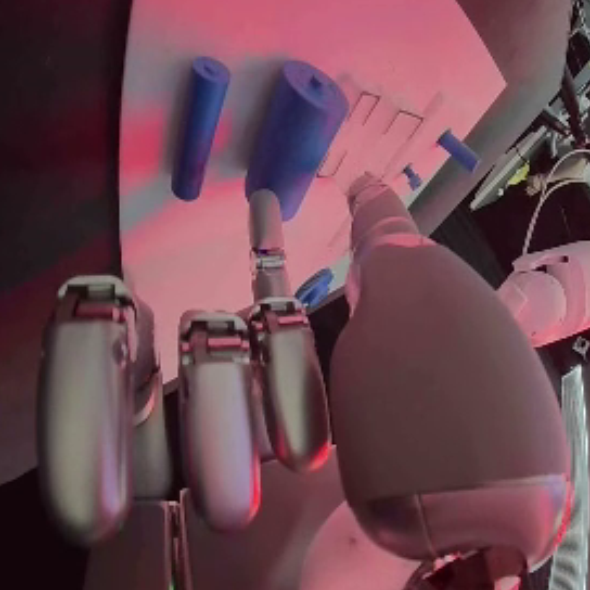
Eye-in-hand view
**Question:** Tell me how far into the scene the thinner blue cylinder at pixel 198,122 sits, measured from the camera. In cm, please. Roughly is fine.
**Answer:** 9cm

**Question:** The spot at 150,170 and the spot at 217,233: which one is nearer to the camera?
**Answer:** the spot at 150,170

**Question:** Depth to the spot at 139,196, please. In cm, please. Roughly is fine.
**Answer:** 12cm

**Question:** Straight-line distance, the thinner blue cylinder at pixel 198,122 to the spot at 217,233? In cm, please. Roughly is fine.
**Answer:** 9cm

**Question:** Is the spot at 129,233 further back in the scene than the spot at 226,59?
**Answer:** yes

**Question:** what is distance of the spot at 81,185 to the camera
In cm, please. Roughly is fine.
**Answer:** 10cm

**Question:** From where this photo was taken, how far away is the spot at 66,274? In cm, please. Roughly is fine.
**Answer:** 12cm

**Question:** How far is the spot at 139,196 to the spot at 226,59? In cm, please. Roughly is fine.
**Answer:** 6cm

